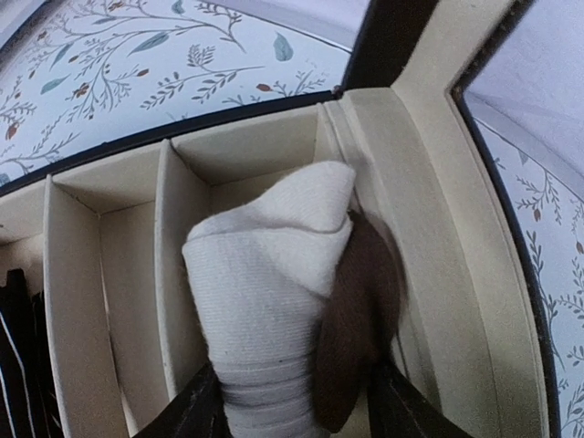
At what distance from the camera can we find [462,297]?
84 millimetres

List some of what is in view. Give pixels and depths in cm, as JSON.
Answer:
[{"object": "organiser box", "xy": [429, 229], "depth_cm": 9.0}, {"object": "socks", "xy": [275, 275], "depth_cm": 8.1}]

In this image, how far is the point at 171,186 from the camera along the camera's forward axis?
10.4cm

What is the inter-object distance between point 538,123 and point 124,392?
29.3 cm

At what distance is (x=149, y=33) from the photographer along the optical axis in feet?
0.634

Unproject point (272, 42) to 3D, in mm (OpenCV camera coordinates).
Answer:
(-14, -116, 185)

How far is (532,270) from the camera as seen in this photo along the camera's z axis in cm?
6.7

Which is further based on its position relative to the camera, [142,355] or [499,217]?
[142,355]

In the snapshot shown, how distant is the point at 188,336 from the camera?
0.091 metres

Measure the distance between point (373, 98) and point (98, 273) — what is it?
144mm

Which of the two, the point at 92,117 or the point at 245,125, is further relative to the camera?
the point at 92,117

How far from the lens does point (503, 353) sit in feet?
0.236

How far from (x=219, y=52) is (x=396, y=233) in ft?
0.548

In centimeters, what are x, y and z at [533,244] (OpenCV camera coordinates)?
(13.7, 1.6, 14.1)

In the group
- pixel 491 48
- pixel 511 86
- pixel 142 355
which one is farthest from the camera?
pixel 511 86

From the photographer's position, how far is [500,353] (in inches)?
2.88

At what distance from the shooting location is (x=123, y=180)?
120 mm

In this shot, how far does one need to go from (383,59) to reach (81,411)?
0.542 ft
